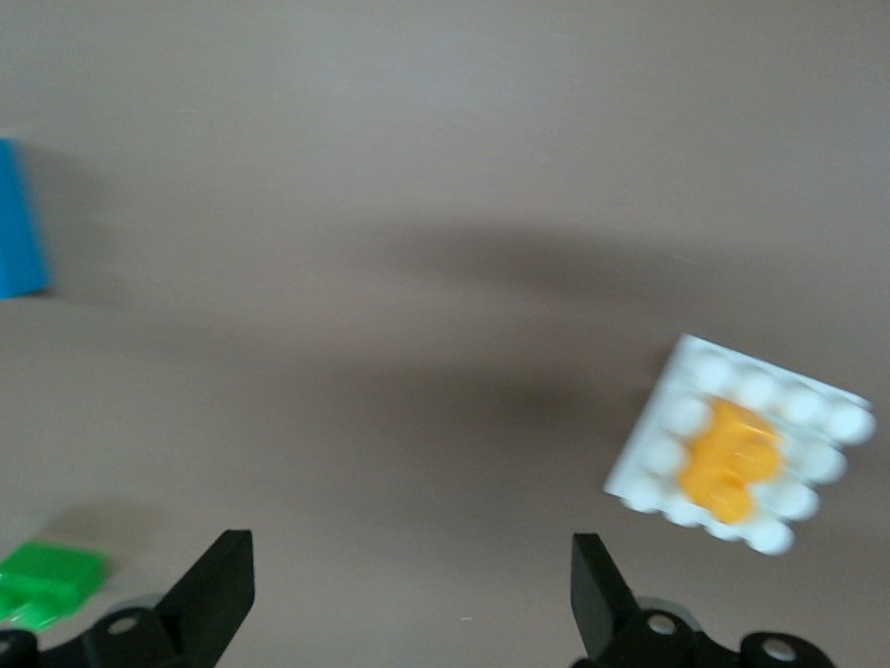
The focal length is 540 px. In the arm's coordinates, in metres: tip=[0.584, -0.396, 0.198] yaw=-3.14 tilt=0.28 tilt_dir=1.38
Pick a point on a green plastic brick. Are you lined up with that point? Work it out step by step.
Green plastic brick: at (45, 581)
Spot straight below the gripper: (450, 323)
Gap right in the image ≈ -0.312 m
Gap up in the image ≈ -0.197 m
Image right, in the arm's axes = (cos(yaw), sin(yaw)) = (cos(-3.14), sin(-3.14)) = (-1.000, -0.002)
Image up, in the arm's axes = (-sin(yaw), cos(yaw)) = (0.002, -1.000)
Move = gap right · image right + gap up · image up = -0.312 · (-1.000, -0.002) + (-0.197) · (0.002, -1.000) = (0.312, 0.198) m
New position = tip + move = (0.584, -0.396) + (0.312, 0.198) = (0.896, -0.198) m
Distance to move = √(0.312² + 0.198²) = 0.370 m
Lined up (within 0.02 m)? 0.370 ≥ 0.02, so no
